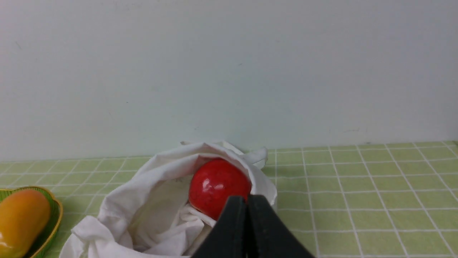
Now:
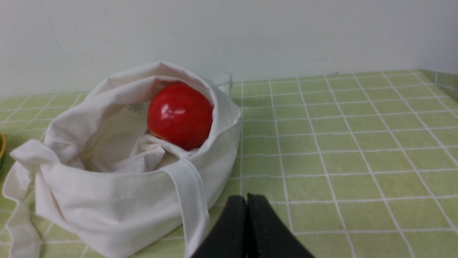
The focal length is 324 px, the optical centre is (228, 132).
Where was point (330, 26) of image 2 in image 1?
[360, 101]
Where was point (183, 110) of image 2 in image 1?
[222, 186]
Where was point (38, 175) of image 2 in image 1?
[91, 247]
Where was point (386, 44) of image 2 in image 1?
[417, 117]
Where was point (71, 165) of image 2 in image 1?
[123, 243]
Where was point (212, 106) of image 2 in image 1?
[250, 185]
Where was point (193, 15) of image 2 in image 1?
[231, 91]
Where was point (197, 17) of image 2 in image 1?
[234, 92]
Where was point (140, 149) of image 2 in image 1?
[181, 220]
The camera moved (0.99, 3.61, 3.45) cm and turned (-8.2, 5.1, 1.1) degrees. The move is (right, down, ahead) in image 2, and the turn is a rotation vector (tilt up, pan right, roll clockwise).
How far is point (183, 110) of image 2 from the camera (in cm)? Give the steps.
Match in image 1: (222, 186)
Lens distortion: small
With the camera's turn undone = (222, 186) rotated by (8.2, -5.1, -1.1) degrees = (194, 140)
Disparity in y = 140 - 110 = 30 px
Pixels from centre = 140 - 132 = 8 px
Depth = (focal length * move down - pixels from centre * move ahead) / disparity = (324 * 3.61 - 8 * 3.45) / 30 = (1169.64 - 27.6) / 30 = 1142.04 / 30 = 38.1 cm
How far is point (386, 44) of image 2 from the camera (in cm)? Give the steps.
Match in image 1: (417, 117)
Lens distortion: small
With the camera's turn undone = (417, 117) rotated by (8.2, -5.1, -1.1) degrees = (382, 68)
Disparity in y = 68 - 44 = 24 px
Pixels from centre = 68 - 132 = -64 px
Depth = (focal length * move down - pixels from centre * move ahead) / disparity = (324 * 3.61 - (-64) * 3.45) / 24 = (1169.64 - (-220.8)) / 24 = 1390.44 / 24 = 57.9 cm
